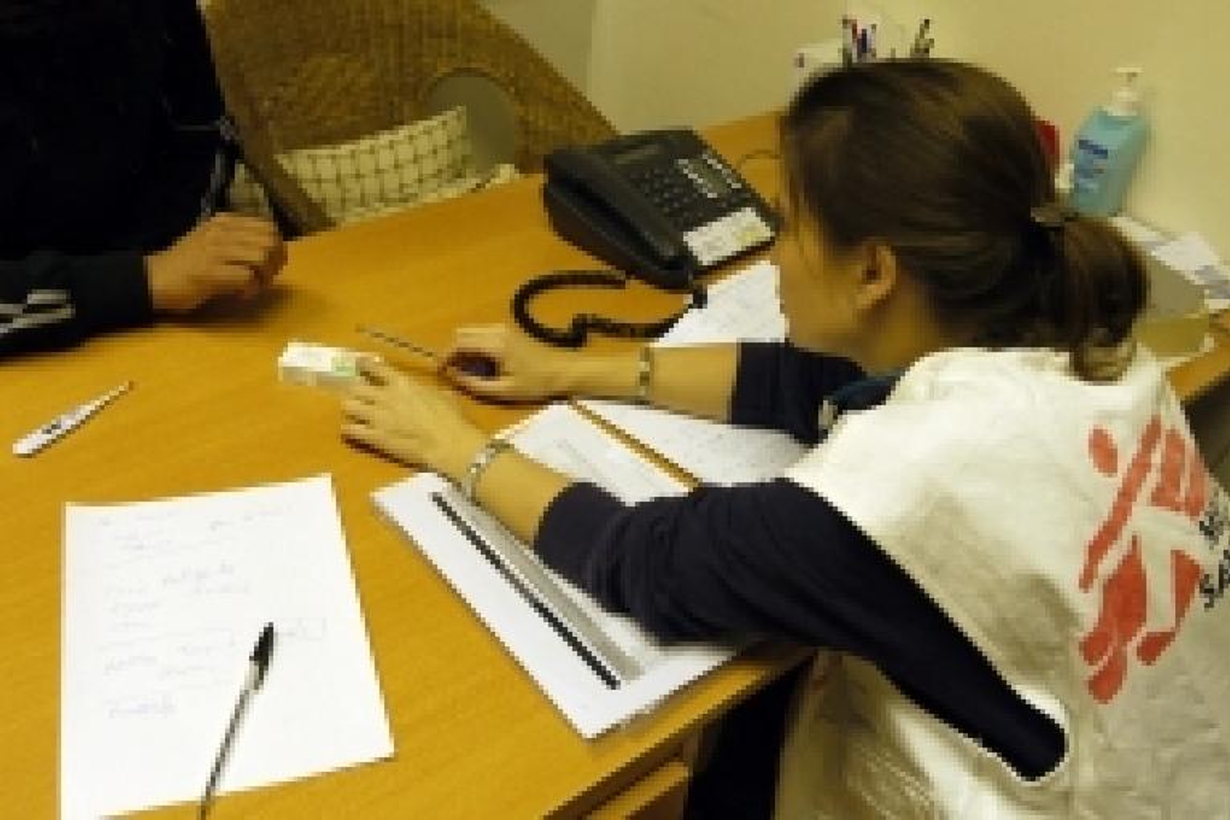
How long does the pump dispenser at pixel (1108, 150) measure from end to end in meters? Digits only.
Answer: 0.15
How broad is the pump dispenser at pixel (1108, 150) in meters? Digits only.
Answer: 0.07
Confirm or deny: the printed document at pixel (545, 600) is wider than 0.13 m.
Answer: Yes.
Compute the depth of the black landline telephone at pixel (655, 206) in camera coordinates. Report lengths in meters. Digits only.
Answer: 1.65
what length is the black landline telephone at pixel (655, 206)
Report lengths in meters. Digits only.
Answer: 0.23
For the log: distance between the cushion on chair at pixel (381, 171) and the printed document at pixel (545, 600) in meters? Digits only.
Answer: 0.89
